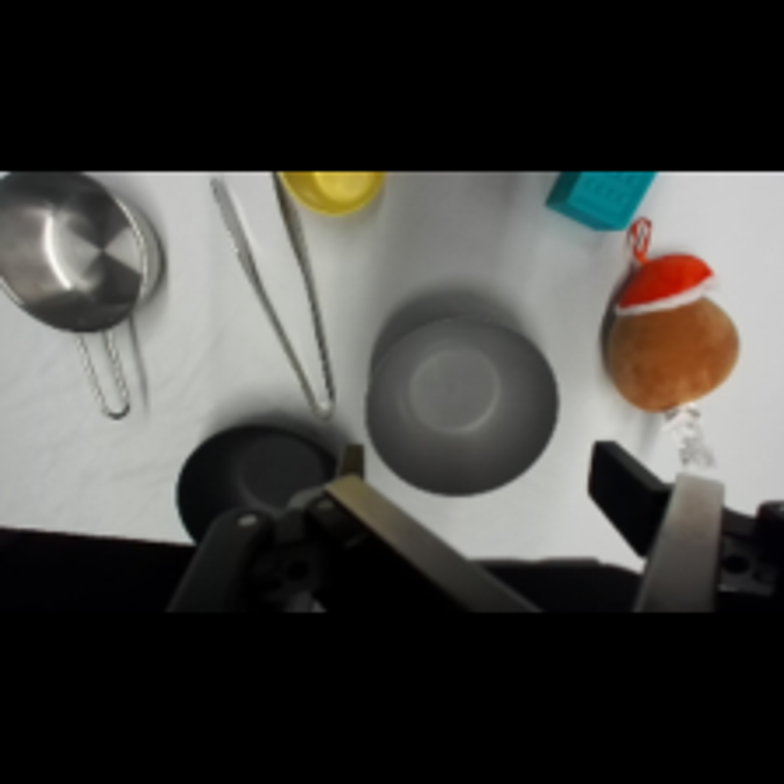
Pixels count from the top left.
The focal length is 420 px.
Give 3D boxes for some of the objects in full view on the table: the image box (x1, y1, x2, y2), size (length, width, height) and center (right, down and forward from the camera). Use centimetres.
- brown plush toy: [606, 220, 738, 413], [15.7, 9.1, 7.8], [24.6, -6.5, 37.8] cm
- gray bowl: [368, 318, 560, 497], [17.2, 17.0, 5.1], [6.4, 1.5, 41.9] cm

